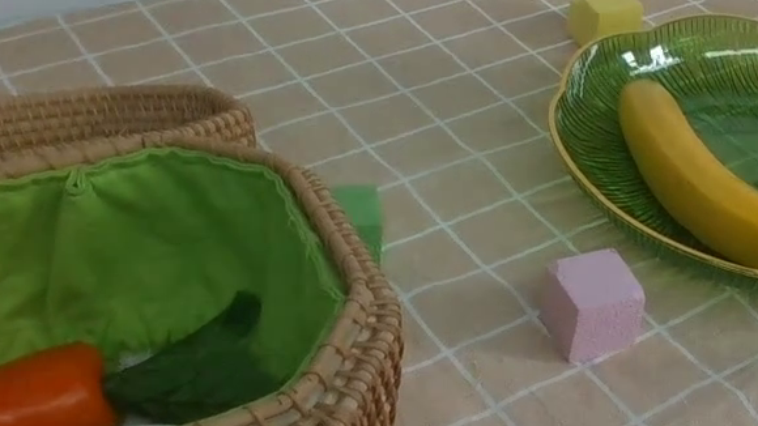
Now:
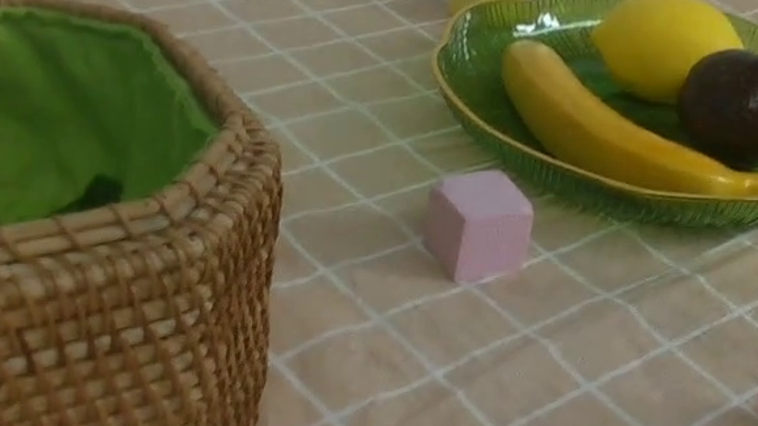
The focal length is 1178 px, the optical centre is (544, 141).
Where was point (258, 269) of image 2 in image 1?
[381, 423]
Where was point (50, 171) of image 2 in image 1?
[196, 283]
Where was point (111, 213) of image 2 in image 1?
[249, 415]
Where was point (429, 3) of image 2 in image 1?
[548, 21]
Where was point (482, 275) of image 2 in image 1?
[596, 355]
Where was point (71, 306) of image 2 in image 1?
out of view
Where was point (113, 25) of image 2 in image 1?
[246, 165]
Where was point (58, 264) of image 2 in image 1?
out of view
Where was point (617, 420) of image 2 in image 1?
out of view
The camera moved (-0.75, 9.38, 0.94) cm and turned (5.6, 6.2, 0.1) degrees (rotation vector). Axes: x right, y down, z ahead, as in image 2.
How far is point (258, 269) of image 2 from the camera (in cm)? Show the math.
Match in image 1: (381, 423)
Lens distortion: small
Without the rotation = (381, 423) rotated by (-5.6, -6.2, -0.1) degrees = (242, 556)
Shift in y = 556 - 269 = 287 px
Pixels from centre = 556 - 141 = 415 px
Depth = (focal length · move down - pixels from centre · move ahead) / shift = (1178 · 9.38 - 415 · 0.94) / 287 = (11049.64 - 390.1) / 287 = 10659.54 / 287 = 37.1 cm
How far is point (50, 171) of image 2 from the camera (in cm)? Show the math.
Match in image 1: (196, 283)
Lens distortion: small
Without the rotation = (196, 283) rotated by (-5.6, -6.2, -0.1) degrees = (45, 411)
Shift in y = 411 - 171 = 240 px
Pixels from centre = 411 - 141 = 270 px
Depth = (focal length · move down - pixels from centre · move ahead) / shift = (1178 · 9.38 - 270 · 0.94) / 240 = (11049.64 - 253.8) / 240 = 10795.84 / 240 = 45.0 cm
